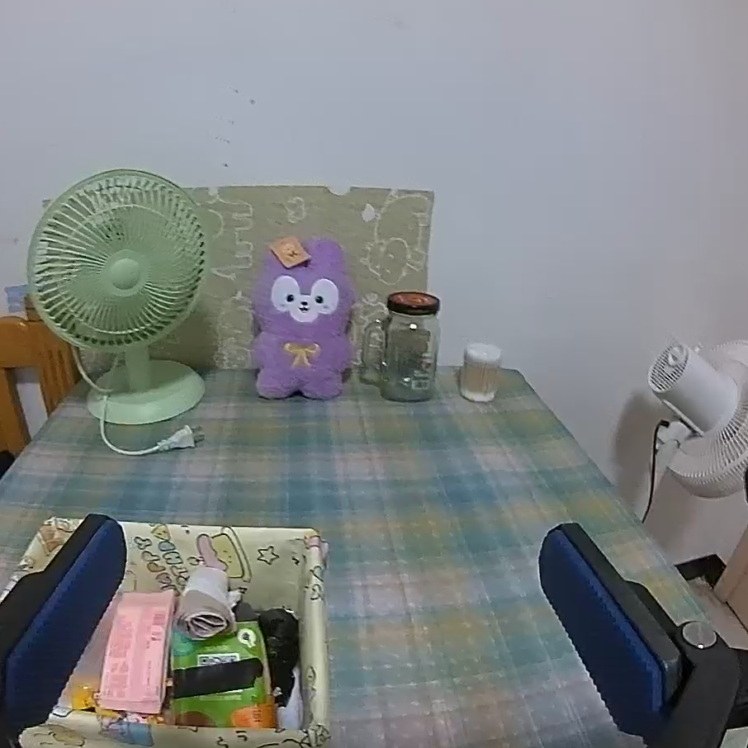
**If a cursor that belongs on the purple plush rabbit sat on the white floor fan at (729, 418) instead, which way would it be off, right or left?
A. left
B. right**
B.

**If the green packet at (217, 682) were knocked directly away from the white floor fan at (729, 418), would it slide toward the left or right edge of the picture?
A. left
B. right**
A.

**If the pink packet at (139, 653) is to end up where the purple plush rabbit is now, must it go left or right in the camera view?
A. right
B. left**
A.

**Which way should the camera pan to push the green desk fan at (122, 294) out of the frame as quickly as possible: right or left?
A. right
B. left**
A.

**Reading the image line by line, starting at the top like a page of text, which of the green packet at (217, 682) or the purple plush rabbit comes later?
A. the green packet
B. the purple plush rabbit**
A.

